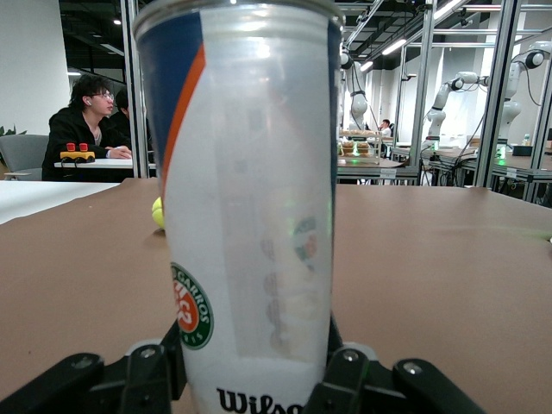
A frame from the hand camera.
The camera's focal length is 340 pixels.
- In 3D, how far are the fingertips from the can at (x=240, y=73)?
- It measures 0.124 m.
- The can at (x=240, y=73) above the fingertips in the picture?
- Yes.
